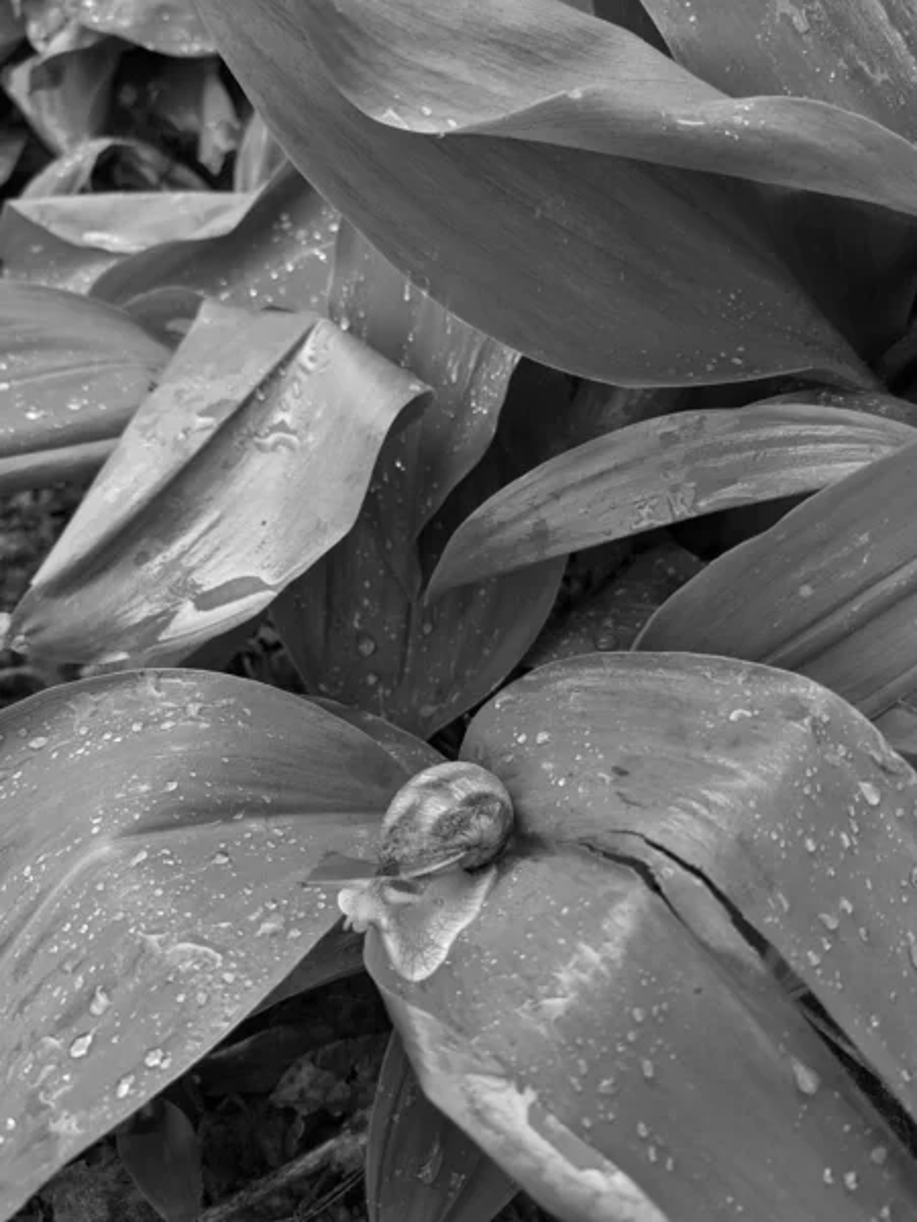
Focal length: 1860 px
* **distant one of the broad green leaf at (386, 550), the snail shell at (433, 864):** The broad green leaf.
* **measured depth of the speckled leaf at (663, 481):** 31 cm.
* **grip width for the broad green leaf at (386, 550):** 5 cm.
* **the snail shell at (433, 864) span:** 3 cm.
